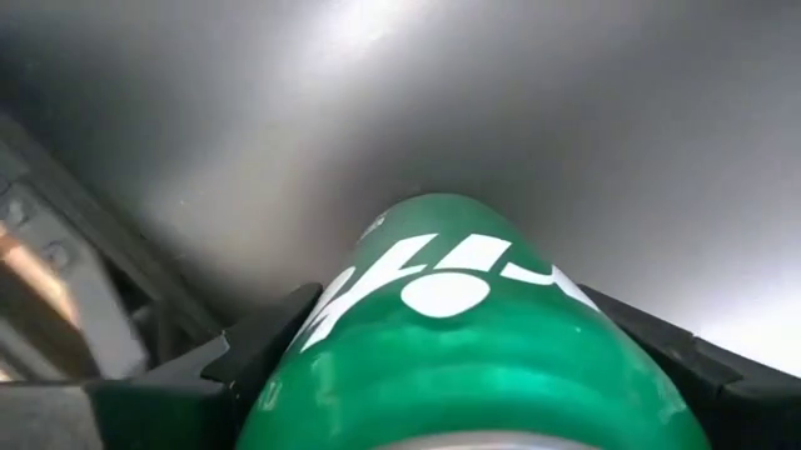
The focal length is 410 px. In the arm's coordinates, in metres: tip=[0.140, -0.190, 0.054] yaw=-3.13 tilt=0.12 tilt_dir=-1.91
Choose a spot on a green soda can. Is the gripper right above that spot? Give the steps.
Green soda can: at (452, 338)
Where the gripper would land: (424, 241)
Gap right in the picture ≈ -0.005 m (measured parallel to the ground, though from here the point appears right of the landing spot)
Gap up in the picture ≈ 0.017 m (measured parallel to the ground, though from here the point appears below the landing spot)
Picture right, in the arm's axes = (cos(yaw), sin(yaw)) = (cos(-3.13), sin(-3.13)) = (-1.000, -0.012)
Picture up, in the arm's axes = (-sin(yaw), cos(yaw)) = (0.012, -1.000)
Move = gap right × picture right + gap up × picture up = -0.005 × (-1.000, -0.012) + 0.017 × (0.012, -1.000) = (0.005, -0.017) m
New position = tip + move = (0.140, -0.190) + (0.005, -0.017) = (0.145, -0.207) m
Length of the move = √(0.005² + (-0.017)²) = 0.018 m
Lined up (within 0.02 m)? 0.018 < 0.02, so yes
